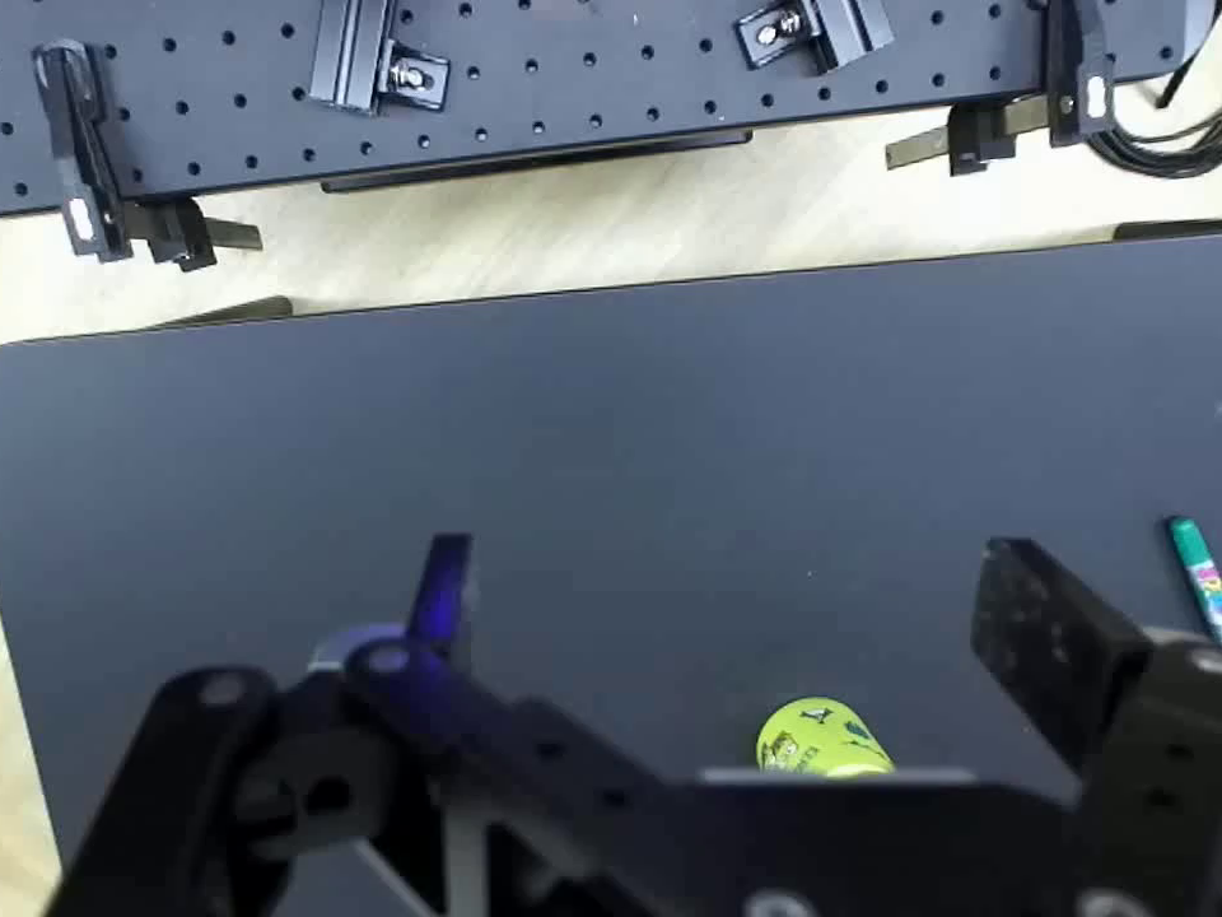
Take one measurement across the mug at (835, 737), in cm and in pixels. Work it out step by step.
True size ≈ 8.4 cm
Edges: (761, 730), (878, 742)
Size in pixels = √((878 − 761)² + (742 − 730)²) = 118 px
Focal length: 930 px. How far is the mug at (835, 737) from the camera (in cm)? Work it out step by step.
Depth = focal length × true size ÷ size in pixels = 930 × 8.4 ÷ 118 = 66.2 cm
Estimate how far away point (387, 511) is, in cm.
65.4
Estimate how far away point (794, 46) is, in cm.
51.0
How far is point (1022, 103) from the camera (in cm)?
54.1
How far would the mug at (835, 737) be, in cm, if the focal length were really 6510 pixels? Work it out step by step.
Depth = focal length × true size ÷ size in pixels = 6510 × 8.4 ÷ 118 = 463.4 cm
